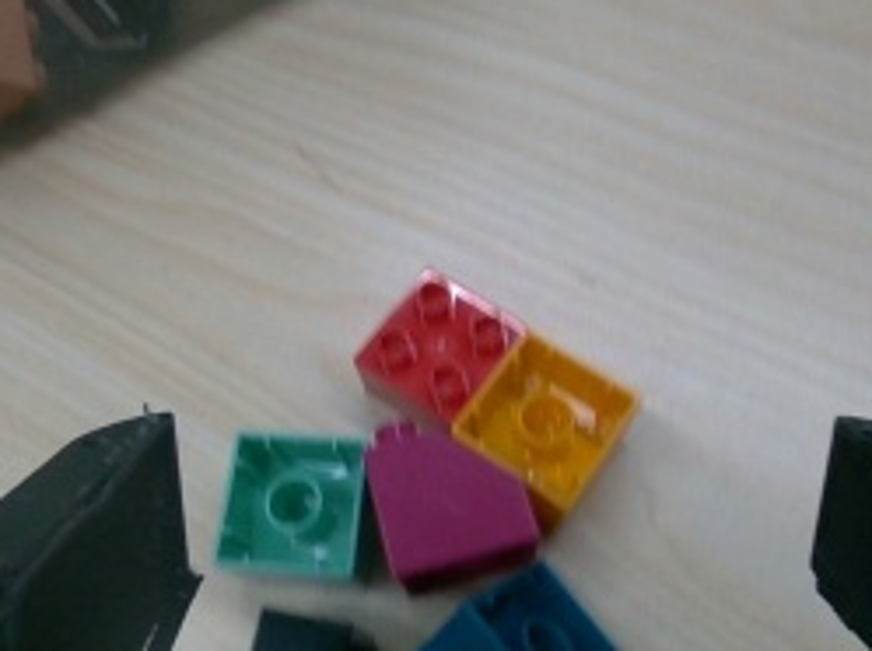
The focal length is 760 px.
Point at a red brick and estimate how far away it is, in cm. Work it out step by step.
Position in the image: (439, 341)
Edge pixels: (394, 400), (479, 297)
Size in the image = sqrt((479 - 394)^2 + (400 - 297)^2) = 134 px
Actual size: about 3.3 cm
Depth = focal length * actual size / size in the image = 760 * 3.3 / 134 = 18.7 cm
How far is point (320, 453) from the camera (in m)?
0.179
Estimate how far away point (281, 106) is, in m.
0.245
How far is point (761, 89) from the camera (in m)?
0.231
